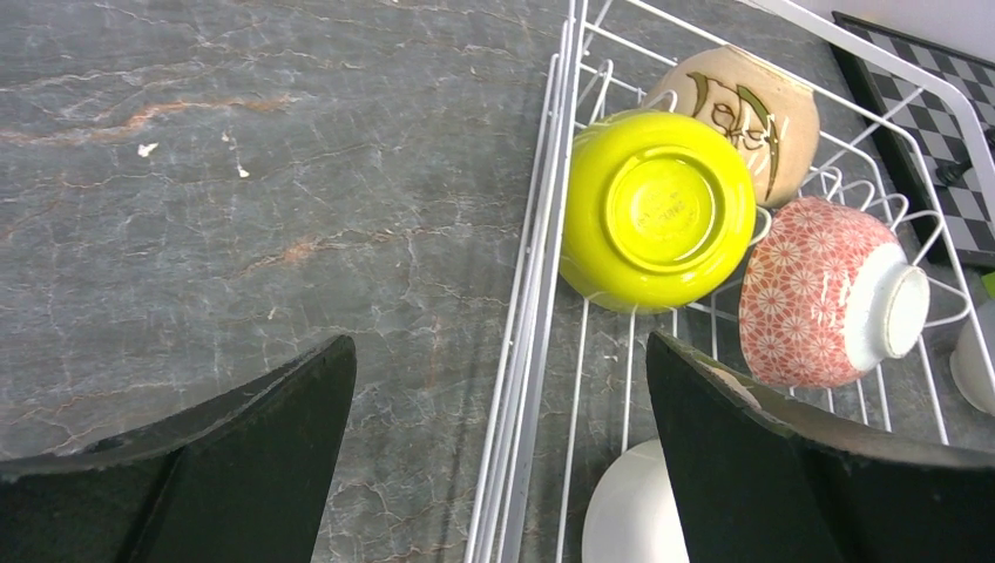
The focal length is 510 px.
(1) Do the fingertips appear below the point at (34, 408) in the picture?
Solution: no
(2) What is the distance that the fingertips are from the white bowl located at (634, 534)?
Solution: approx. 12.0 centimetres
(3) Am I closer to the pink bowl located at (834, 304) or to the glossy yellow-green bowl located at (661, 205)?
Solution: the glossy yellow-green bowl
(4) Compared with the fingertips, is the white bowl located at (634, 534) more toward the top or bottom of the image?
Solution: bottom
